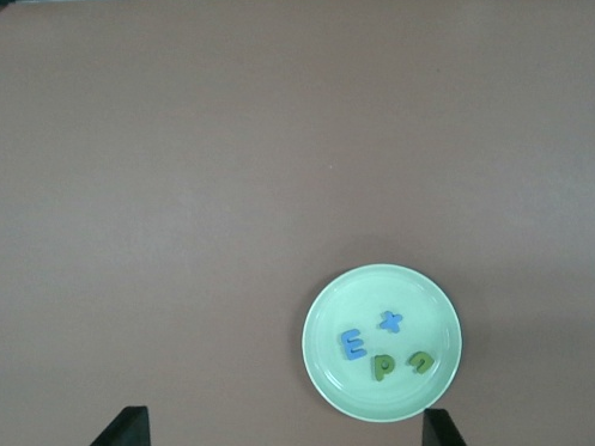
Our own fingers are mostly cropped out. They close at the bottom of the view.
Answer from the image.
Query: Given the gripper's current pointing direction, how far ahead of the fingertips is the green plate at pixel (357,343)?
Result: about 433 mm
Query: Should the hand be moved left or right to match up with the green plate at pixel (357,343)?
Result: right
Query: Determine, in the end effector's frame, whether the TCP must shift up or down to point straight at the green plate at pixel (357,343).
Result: down
